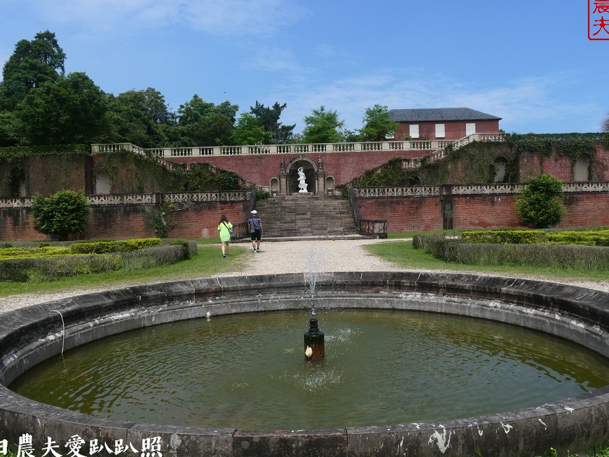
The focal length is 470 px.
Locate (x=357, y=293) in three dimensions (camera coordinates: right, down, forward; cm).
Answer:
(101, 124, 903)

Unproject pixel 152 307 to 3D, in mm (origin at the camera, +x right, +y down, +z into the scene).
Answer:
(-2632, 1361, 8152)

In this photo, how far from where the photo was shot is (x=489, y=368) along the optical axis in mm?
5640

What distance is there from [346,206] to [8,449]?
2429cm

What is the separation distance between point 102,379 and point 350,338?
3.35 metres

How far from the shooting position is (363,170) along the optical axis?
127 feet

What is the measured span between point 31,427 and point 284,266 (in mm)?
9675

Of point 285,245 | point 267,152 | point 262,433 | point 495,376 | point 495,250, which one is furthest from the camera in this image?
point 267,152

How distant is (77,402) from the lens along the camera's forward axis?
16.6ft

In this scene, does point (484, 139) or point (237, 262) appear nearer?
point (237, 262)

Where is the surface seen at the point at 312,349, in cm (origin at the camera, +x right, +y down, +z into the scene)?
(10, 153, 598)

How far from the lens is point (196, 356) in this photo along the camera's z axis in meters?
6.33

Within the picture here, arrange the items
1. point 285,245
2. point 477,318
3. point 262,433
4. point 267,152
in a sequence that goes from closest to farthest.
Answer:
point 262,433 → point 477,318 → point 285,245 → point 267,152

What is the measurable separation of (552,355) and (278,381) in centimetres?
358

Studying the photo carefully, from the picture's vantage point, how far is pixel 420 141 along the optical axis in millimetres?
39028

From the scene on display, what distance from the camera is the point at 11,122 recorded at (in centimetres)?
4212

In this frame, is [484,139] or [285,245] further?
[484,139]

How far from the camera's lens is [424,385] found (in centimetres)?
511

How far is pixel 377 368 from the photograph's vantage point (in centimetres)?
567

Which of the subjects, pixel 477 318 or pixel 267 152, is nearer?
pixel 477 318

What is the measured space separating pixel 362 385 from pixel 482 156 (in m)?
30.3

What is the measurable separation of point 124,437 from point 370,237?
63.8 feet

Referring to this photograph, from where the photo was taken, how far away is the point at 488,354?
6.18 meters
